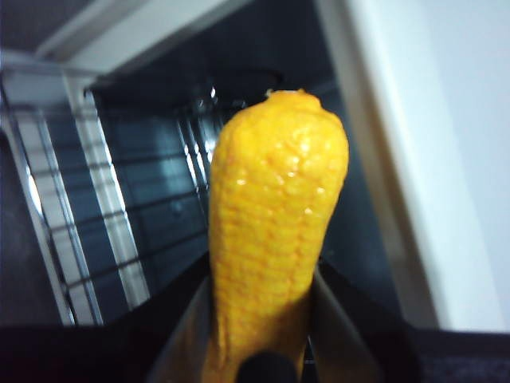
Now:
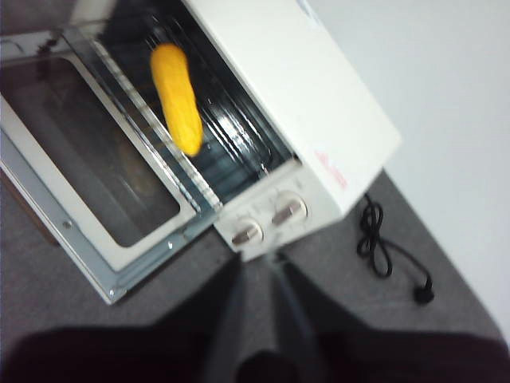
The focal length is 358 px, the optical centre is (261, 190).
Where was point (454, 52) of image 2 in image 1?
out of view
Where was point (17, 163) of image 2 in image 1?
out of view
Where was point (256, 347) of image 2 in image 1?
out of view
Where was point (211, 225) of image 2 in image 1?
out of view
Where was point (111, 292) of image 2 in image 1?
out of view
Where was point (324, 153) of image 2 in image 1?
out of view
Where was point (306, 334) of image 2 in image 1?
on the gripper
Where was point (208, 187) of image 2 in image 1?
out of view
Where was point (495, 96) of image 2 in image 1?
out of view
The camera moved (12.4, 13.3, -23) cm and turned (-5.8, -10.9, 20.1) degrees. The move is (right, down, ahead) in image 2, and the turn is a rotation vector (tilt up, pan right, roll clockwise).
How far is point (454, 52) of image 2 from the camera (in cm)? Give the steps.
Match in image 1: out of view, so can't triangulate
Estimated depth ≈ 66.0 cm
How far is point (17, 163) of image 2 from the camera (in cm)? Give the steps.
Match in image 1: out of view, so can't triangulate
Estimated depth ≈ 34.3 cm
